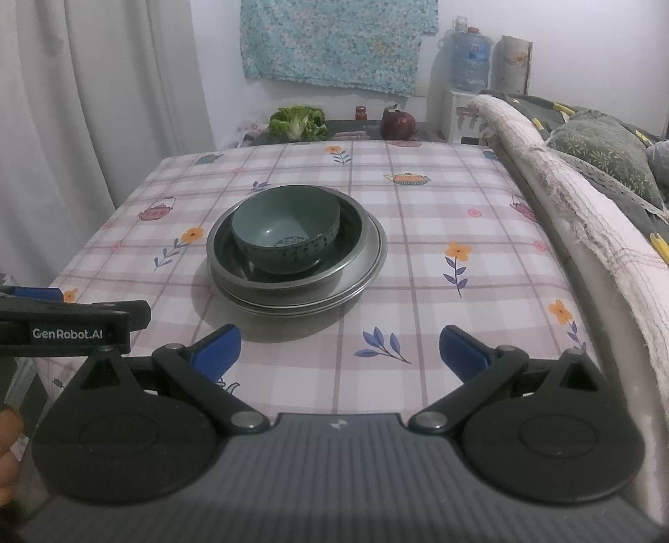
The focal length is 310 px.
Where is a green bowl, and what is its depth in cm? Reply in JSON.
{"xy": [284, 229], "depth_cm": 36.9}
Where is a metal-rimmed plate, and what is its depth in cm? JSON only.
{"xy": [363, 276], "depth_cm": 29.1}
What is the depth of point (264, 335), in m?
0.289
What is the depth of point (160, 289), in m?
0.342
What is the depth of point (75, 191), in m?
1.014
